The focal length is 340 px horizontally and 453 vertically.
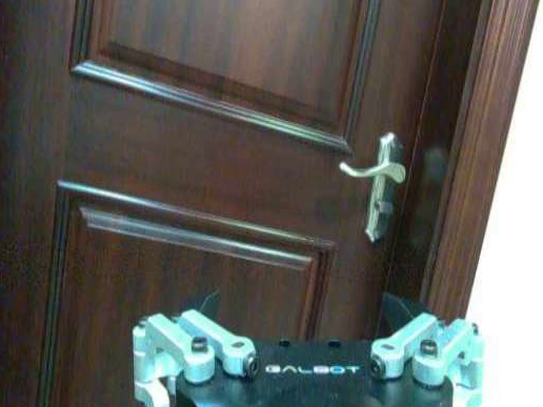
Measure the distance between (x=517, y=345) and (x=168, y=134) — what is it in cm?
64.9

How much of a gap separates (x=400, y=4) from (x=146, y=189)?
1.561 feet

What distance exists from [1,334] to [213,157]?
386 millimetres

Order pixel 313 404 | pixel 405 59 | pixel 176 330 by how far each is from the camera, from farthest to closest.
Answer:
pixel 405 59
pixel 176 330
pixel 313 404

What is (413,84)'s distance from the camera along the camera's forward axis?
1.924ft

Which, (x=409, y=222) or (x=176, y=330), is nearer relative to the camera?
(x=176, y=330)

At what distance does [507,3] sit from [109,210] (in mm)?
640

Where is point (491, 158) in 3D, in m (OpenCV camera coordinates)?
(0.332, -0.051, 0.502)

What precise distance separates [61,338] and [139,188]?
22.2cm

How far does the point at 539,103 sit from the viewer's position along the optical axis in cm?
52.9

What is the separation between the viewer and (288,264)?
604 millimetres

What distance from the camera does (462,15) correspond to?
1.729 ft

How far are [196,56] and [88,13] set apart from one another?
6.09 inches

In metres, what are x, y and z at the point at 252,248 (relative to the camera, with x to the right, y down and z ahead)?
(-0.032, 0.057, 0.589)

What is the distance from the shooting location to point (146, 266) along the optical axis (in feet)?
1.86

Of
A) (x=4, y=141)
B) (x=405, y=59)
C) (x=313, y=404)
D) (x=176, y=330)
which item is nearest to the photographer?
(x=313, y=404)

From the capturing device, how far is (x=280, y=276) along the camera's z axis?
60.5 cm

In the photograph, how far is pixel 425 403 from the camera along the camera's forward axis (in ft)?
0.39

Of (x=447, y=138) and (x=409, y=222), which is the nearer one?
(x=447, y=138)

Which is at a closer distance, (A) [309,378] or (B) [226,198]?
(A) [309,378]

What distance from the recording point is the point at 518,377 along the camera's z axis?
0.60 metres

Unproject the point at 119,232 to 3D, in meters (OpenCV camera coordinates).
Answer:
(-0.239, 0.034, 0.551)

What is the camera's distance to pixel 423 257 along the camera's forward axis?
55.1 centimetres
